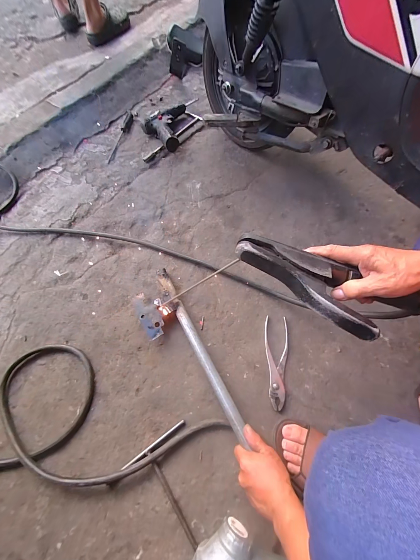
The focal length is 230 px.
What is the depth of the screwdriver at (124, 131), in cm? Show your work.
Edge pixels: (131, 111), (109, 164)
True span across the view ~ 20.6 cm
Span in pixels = sqrt((131 - 109)**2 + (164 - 111)**2) = 57 px
Distance = focal length * true span / span in pixels = 230 * 20.6 / 57 = 83.1 cm
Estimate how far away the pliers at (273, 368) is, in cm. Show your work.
Edge pixels: (268, 315), (274, 410)
True span across the view ~ 20.8 cm
Span in pixels = sqrt((274 - 268)**2 + (410 - 315)**2) = 95 px
Distance = focal length * true span / span in pixels = 230 * 20.8 / 95 = 50.4 cm
